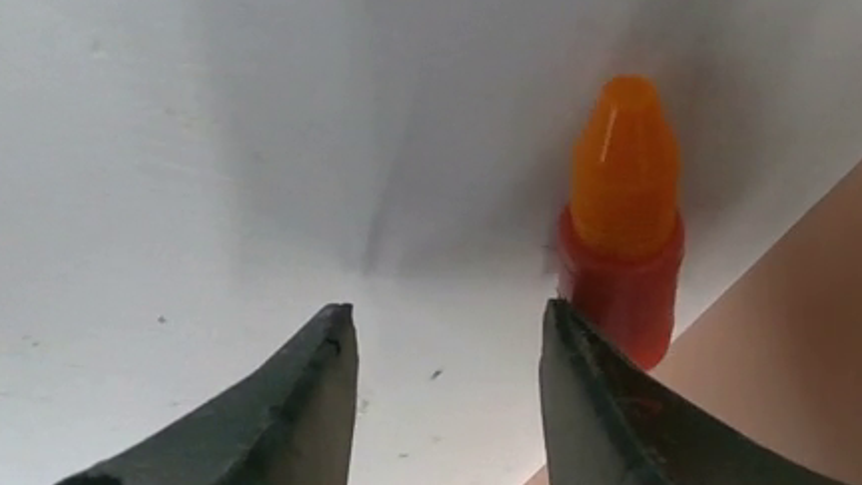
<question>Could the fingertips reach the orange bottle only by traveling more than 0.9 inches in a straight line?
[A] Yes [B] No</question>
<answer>[A]</answer>
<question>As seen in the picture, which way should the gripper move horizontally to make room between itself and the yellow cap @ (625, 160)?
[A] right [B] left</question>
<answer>[B]</answer>
